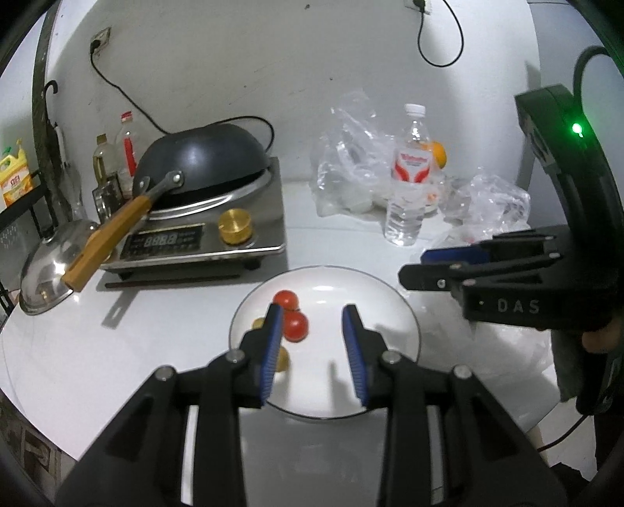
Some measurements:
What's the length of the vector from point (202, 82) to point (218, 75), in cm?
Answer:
Best guess: 4.7 centimeters.
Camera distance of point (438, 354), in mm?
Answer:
It's 205 millimeters away.
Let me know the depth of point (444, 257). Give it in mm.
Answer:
165 millimeters.
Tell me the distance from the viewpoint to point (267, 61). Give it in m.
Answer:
Roughly 0.470 meters from the viewpoint.
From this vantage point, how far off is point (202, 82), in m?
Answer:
Close to 0.475 meters.
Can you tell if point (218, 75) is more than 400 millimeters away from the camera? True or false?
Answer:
true
